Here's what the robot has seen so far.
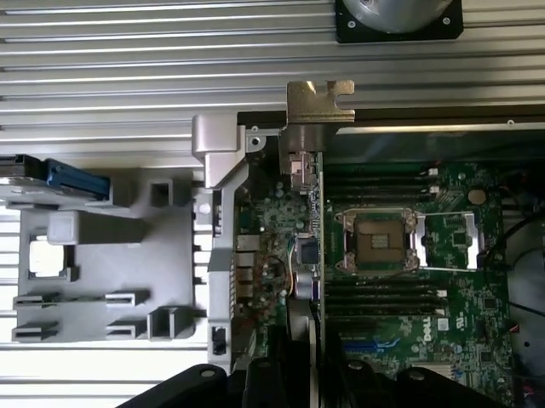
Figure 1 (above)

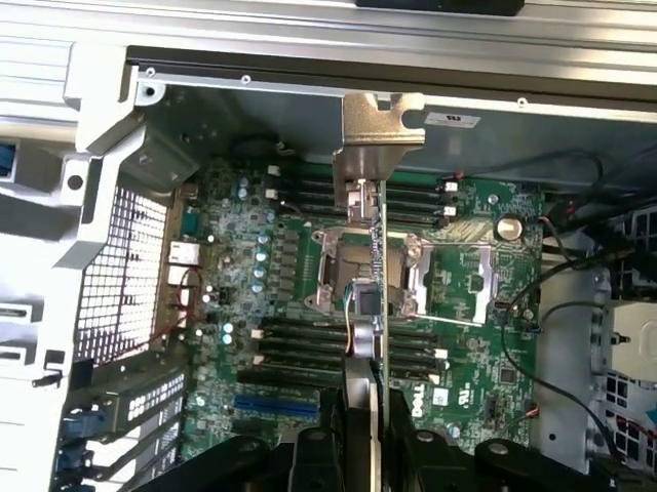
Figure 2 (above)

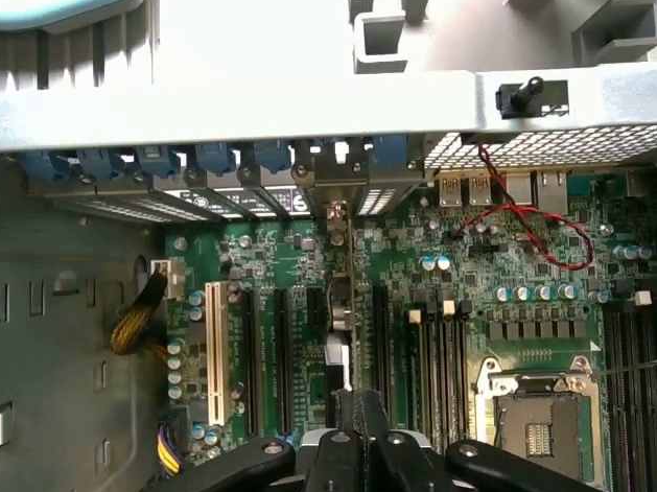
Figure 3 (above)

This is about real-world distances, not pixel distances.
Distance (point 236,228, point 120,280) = 7 cm
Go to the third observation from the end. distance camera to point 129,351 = 40 cm
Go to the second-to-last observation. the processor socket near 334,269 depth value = 34 cm
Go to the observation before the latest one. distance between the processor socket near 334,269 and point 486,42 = 26 cm
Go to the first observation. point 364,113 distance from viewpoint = 25 cm
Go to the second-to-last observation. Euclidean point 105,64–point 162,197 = 12 cm
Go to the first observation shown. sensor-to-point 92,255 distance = 41 cm
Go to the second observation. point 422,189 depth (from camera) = 34 cm
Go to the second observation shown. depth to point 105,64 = 21 cm
